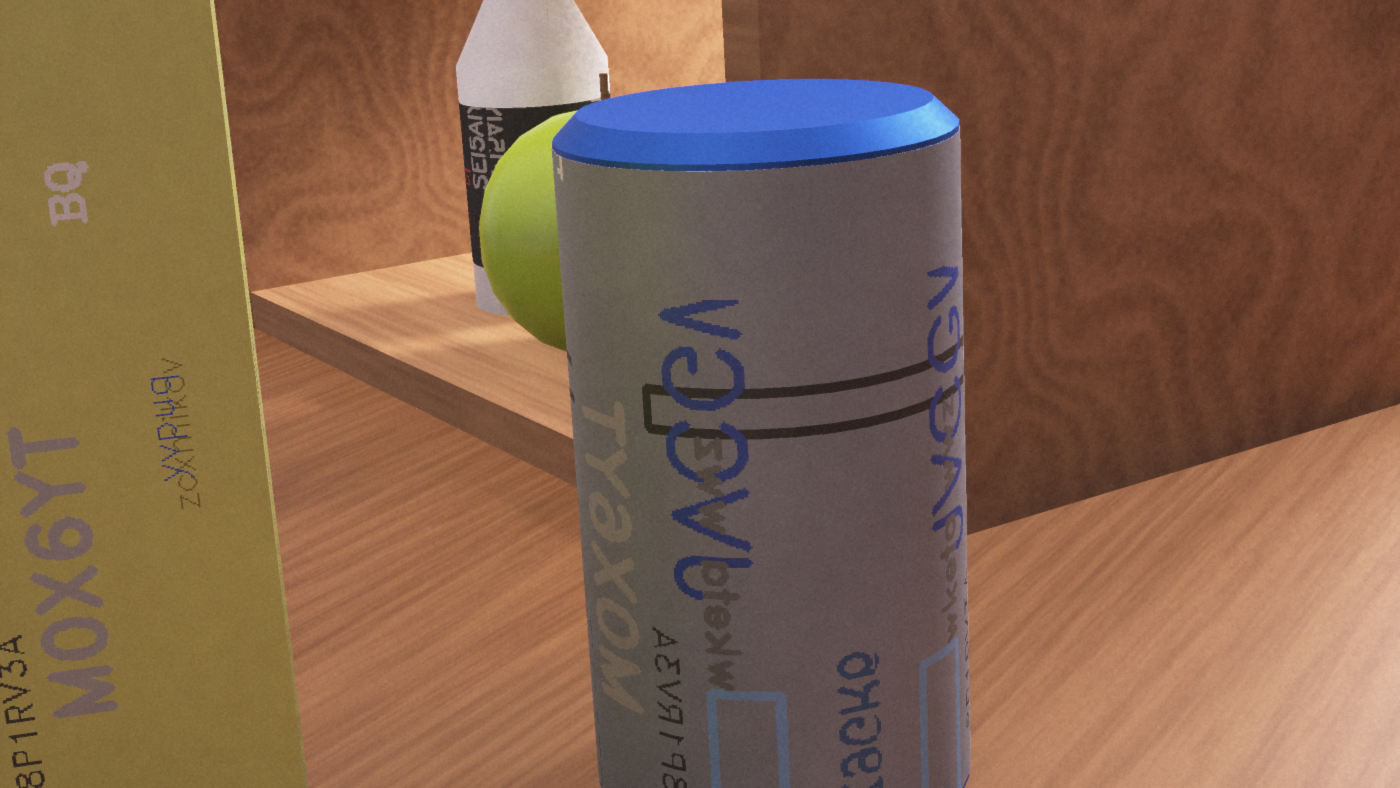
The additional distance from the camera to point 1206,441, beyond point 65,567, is 25.7cm.
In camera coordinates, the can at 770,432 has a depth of 30.2cm.
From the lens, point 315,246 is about 71.5cm away.
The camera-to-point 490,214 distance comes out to 57.0cm.
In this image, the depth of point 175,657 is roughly 26.1cm.
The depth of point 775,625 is 31.1cm.
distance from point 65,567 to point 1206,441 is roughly 33.3cm
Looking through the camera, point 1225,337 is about 50.6cm away.
